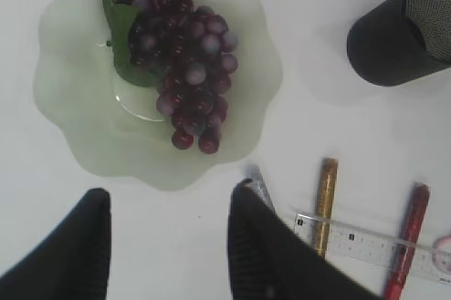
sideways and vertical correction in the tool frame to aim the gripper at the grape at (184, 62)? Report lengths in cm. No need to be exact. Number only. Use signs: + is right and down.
[2, 3]
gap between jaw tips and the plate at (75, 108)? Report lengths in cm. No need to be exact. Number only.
30
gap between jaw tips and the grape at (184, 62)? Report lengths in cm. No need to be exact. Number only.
27
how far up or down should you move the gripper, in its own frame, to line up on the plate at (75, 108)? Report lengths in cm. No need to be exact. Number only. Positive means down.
8
